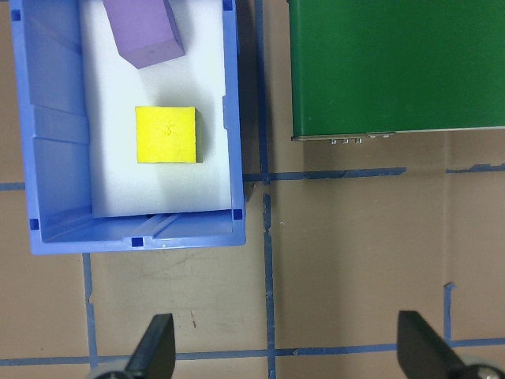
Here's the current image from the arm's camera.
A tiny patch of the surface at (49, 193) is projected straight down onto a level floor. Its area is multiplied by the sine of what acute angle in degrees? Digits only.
5
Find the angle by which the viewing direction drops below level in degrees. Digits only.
85
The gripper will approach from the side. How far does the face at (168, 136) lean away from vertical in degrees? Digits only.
88
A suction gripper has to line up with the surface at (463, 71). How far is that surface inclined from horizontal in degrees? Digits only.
2
